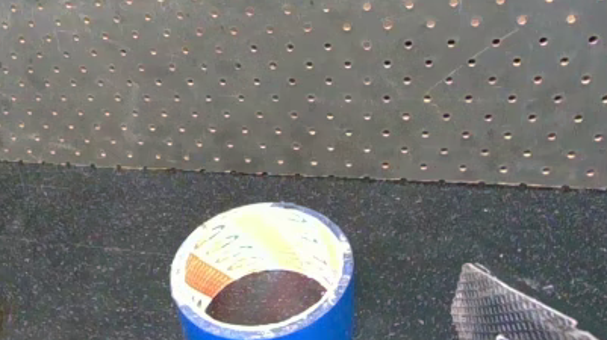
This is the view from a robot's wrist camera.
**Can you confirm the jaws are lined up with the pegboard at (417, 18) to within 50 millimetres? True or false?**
False

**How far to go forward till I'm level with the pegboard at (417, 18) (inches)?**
9.2 inches

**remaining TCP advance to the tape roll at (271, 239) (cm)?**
13.2 centimetres

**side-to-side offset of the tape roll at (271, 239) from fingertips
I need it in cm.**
Right by 1.5 centimetres

